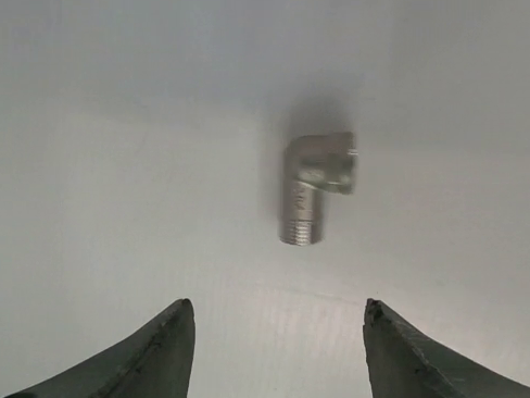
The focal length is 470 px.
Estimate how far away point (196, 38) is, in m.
0.196
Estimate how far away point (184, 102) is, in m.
0.206
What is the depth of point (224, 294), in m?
0.237
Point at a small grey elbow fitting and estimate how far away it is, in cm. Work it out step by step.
Position in the image: (320, 156)
Opposite edges: (316, 241), (321, 135)
Size in pixels = √((321 − 316)² + (241 − 135)²) = 106 px
True size ≈ 4.9 cm
Distance = focal length × true size / size in pixels = 470 × 4.9 / 106 = 21.7 cm
